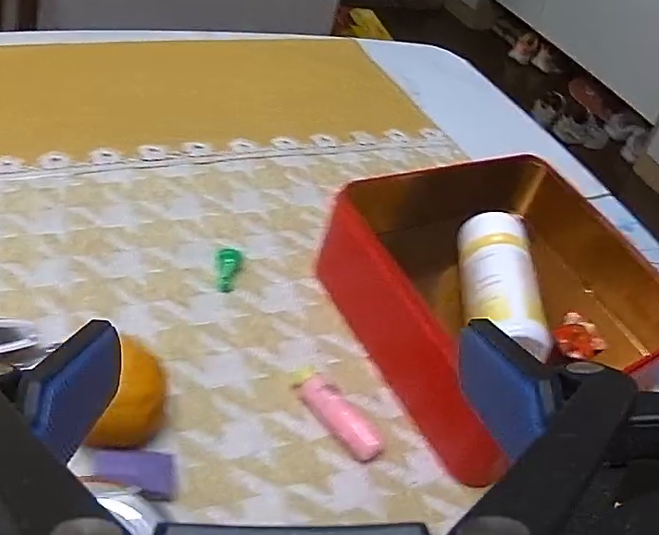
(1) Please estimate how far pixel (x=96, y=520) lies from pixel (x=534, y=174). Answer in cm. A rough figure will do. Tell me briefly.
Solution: Going straight from pixel (x=96, y=520) to pixel (x=534, y=174) covers 48cm.
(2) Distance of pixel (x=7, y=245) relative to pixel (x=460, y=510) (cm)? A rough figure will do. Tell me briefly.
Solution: distance from pixel (x=460, y=510) to pixel (x=7, y=245) is roughly 30cm
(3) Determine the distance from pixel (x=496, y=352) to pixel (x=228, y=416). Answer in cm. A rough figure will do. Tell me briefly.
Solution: From pixel (x=496, y=352) to pixel (x=228, y=416) it is 25cm.
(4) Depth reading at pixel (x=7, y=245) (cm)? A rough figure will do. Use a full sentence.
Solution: As far as I can tell, pixel (x=7, y=245) is 39cm from the camera.
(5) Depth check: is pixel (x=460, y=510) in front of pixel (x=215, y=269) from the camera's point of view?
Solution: Yes
